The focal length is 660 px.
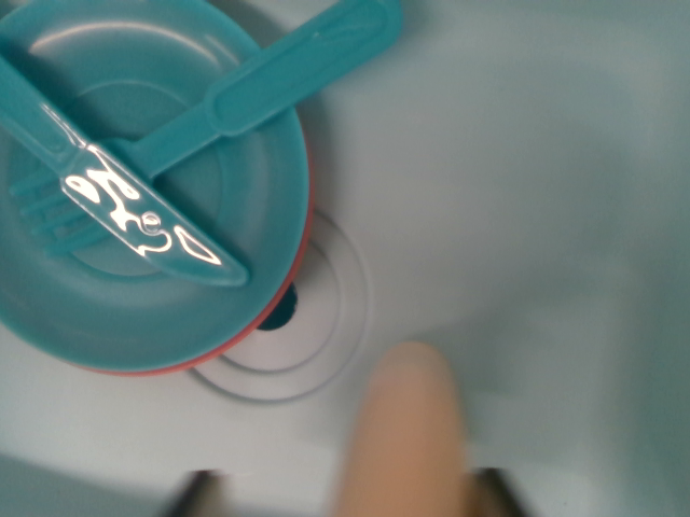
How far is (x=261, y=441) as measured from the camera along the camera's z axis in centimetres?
18.6

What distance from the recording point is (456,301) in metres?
0.177

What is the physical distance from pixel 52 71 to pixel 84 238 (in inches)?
1.68

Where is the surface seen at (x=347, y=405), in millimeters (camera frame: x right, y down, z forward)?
(-1, 39, 183)

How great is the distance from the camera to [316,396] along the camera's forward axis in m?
0.184

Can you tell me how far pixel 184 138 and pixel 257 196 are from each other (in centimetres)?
2.3

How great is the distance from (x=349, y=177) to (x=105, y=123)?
65 mm

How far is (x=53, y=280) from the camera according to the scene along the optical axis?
17.5 cm

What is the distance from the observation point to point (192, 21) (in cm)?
16.2

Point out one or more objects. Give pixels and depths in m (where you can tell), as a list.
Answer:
- detergent bottle (404, 431)
- sink (518, 162): 0.171 m

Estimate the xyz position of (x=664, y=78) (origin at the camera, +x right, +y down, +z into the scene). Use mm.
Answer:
(75, -45, 159)

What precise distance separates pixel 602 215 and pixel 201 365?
115 mm

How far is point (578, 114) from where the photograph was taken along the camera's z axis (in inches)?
6.63

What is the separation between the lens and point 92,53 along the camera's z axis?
0.167 meters

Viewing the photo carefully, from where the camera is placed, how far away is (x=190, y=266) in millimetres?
170
